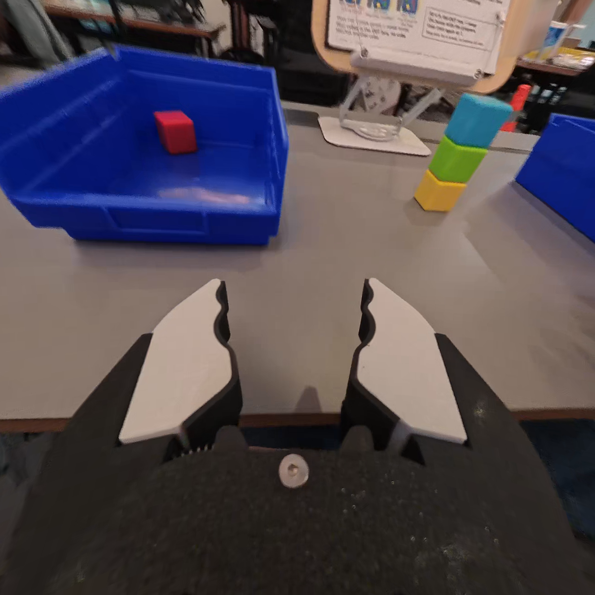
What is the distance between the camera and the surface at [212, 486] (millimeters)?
The depth is 47 mm.
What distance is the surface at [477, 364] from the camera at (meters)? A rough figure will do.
About 0.20 m.
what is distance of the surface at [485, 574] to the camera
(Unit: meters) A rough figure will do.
I'd say 0.04 m.
